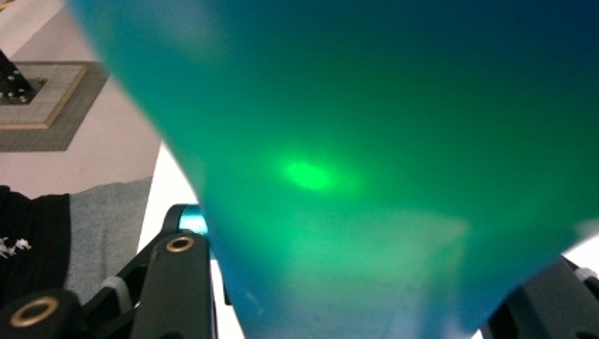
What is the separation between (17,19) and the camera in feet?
5.48

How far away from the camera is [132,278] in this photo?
69mm

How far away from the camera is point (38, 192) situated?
994 millimetres

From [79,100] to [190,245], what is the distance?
1.55 meters

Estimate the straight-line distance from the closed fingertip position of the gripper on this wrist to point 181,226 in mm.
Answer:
51

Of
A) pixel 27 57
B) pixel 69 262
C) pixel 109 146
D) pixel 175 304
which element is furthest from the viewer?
pixel 27 57

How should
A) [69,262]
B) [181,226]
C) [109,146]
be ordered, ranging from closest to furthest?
[181,226]
[69,262]
[109,146]

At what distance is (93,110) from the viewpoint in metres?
1.25

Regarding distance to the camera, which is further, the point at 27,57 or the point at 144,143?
the point at 27,57

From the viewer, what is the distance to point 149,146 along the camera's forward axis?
1141 mm

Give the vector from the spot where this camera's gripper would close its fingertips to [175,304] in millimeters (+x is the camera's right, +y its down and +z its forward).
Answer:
(-30, 17, -59)

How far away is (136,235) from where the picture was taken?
0.32 m

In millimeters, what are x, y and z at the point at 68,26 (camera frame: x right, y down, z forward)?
(-1284, -797, 1698)

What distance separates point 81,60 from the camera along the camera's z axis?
1.49m

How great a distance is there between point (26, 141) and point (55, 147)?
0.391 feet

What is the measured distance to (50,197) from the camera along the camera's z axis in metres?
0.35

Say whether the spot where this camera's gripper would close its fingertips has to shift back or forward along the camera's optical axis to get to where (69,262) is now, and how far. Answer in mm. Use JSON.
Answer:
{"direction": "forward", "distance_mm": 186}

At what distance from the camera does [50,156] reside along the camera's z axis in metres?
1.09

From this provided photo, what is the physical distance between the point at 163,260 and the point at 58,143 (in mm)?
1381

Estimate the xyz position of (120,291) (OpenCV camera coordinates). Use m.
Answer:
(-0.038, 0.027, 0.066)

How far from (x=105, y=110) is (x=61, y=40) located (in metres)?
0.70

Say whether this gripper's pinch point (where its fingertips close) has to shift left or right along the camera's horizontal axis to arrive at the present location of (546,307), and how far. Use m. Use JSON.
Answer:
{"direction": "right", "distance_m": 0.037}

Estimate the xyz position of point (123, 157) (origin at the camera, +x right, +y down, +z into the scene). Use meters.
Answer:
(-0.632, -0.041, 1.101)

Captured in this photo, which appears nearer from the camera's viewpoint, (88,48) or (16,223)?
(16,223)

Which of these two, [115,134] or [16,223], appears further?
[115,134]

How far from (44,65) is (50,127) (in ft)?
1.46

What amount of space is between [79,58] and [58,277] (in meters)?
1.61
